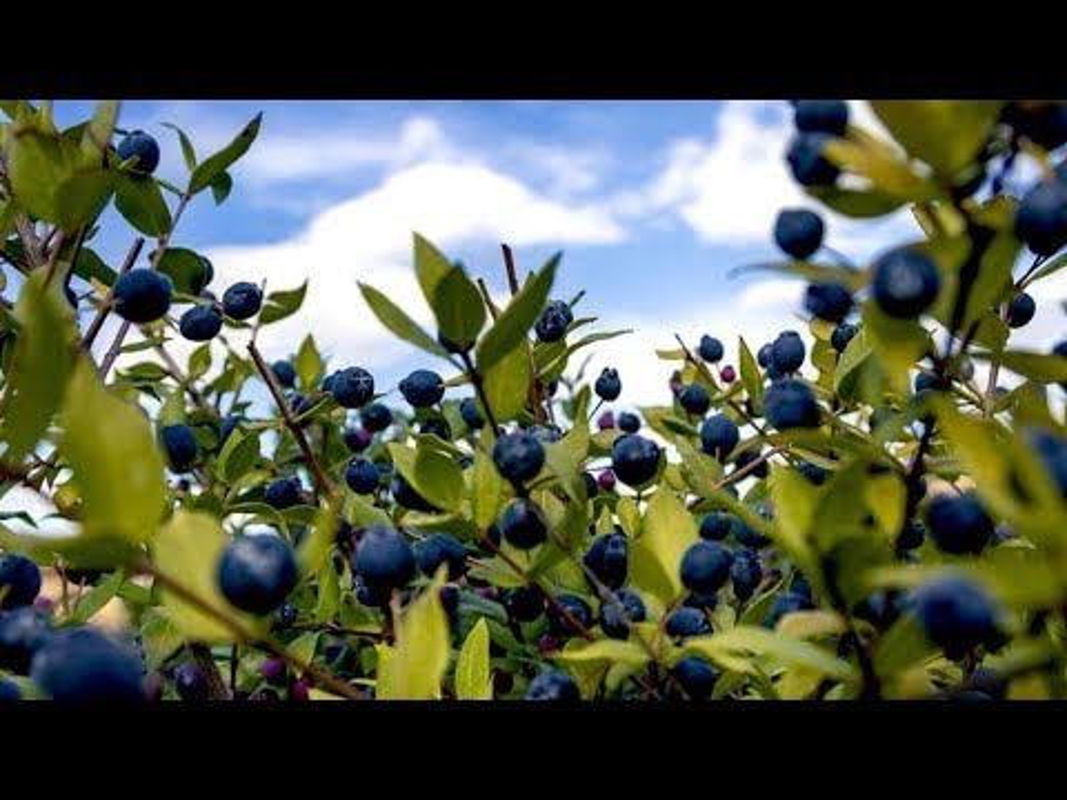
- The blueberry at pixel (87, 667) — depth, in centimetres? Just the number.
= 14.9
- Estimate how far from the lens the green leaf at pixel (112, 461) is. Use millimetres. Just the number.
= 148
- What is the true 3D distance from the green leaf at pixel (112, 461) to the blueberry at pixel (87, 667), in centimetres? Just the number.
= 2.0
